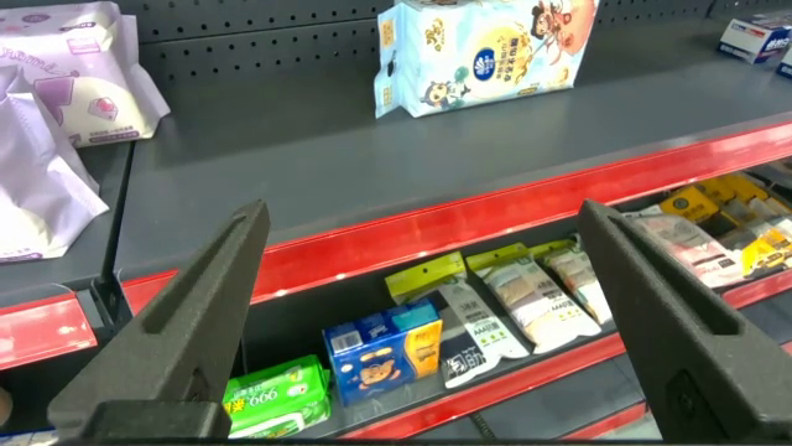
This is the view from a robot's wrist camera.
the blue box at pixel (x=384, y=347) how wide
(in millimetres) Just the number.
158

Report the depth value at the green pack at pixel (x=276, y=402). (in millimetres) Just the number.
533

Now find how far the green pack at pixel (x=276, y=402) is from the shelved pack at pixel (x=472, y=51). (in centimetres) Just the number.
49

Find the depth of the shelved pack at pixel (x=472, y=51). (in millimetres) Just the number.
393

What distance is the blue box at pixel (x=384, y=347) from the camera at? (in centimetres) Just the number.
55

